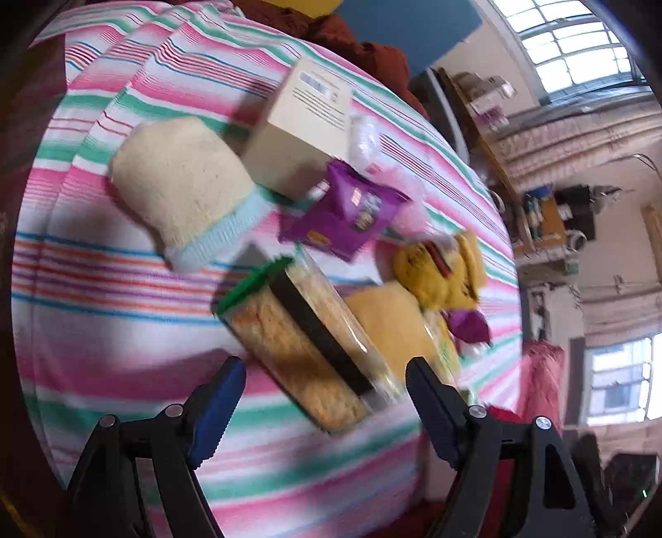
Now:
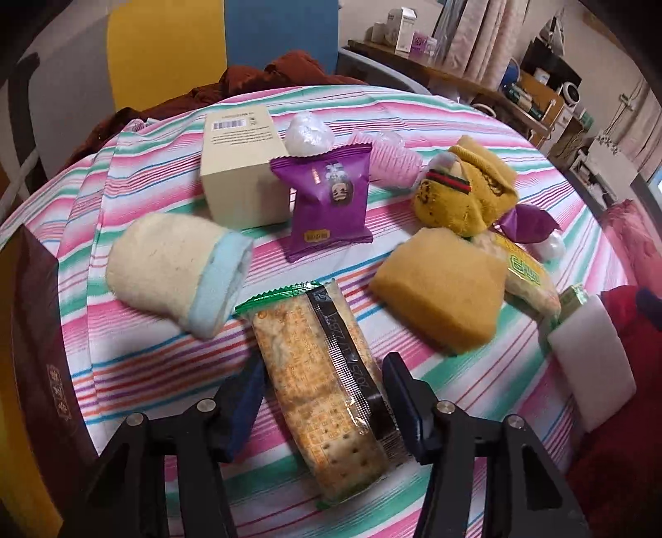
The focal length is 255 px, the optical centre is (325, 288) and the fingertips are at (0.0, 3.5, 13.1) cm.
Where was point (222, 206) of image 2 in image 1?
[260, 155]
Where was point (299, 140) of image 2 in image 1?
[355, 141]
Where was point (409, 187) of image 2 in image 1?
[404, 236]
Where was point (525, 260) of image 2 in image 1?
[449, 348]
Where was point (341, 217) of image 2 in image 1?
[347, 237]
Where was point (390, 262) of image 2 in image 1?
[364, 297]
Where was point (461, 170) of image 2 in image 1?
[453, 259]
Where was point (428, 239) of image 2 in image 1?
[398, 296]
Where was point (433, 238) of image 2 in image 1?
[402, 298]
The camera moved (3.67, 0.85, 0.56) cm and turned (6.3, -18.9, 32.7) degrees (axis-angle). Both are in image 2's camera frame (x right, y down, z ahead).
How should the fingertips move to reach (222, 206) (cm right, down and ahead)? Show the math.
Same point in image 1: (260, 155)
Lens distortion: large, but it has little effect on this depth
Corrected for the turn = (260, 155) rotated by (-6.3, 18.9, -32.7) degrees = (295, 222)
Disparity in x = 295 - 222 = 73 px
Pixels from centre = 295 - 325 = -30 px
Depth = (focal length · move right - pixels from centre · move ahead) / disparity = (255 · 3.67 - (-30) · 0.56) / 73 = (935.85 - (-16.8)) / 73 = 952.65 / 73 = 13.0 cm
Right of the camera ≈ -5.8 cm
Down from the camera ≈ -4.7 cm
From the fingertips = (right, down, depth) - fingertips = (-5.8, -4.7, 13.0) - (0.0, 3.5, 13.1) = (-5.8, -8.2, -0.1) cm
Between the fingers? no
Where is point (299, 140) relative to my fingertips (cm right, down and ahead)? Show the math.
Same point in image 1: (355, 141)
Lens distortion: too large to triangulate
Depth ≈ 17.0 cm
Right of the camera ≈ -2.0 cm
Down from the camera ≈ -11.3 cm
From the fingertips = (right, down, depth) - fingertips = (-2.0, -11.3, 17.0) - (0.0, 3.5, 13.1) = (-2.0, -14.8, 3.9) cm
Between the fingers? no
